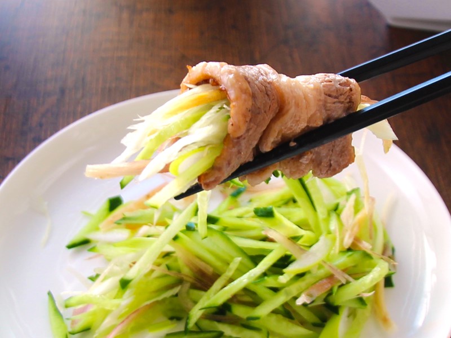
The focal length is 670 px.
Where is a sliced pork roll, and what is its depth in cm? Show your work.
Pixel: (234, 127)
Endpoints: (87, 168), (360, 98)
Size in pixels = sqrt((360 - 87)^2 + (168 - 98)^2) = 282 px
Actual size: about 8.2 cm
Distance = focal length * actual size / size in pixels = 670 * 8.2 / 282 = 19.5 cm
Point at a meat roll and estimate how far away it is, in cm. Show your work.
Pixel: (277, 118)
Endpoints: (182, 90), (350, 136)
Size in pixels = sqrt((350 - 182)^2 + (136 - 90)^2) = 174 px
Actual size: about 5.2 cm
Distance = focal length * actual size / size in pixels = 670 * 5.2 / 174 = 20.0 cm
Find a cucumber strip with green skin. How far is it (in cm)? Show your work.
Pixel: (303, 285)
Endpoints: (248, 319), (362, 252)
Size in pixels = sqrt((362 - 248)^2 + (319 - 252)^2) = 132 px
Actual size: about 5.0 cm
Distance = focal length * actual size / size in pixels = 670 * 5.0 / 132 = 25.4 cm
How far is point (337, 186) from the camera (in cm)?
29.9
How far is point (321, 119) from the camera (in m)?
0.208
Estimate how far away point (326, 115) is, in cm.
21.1
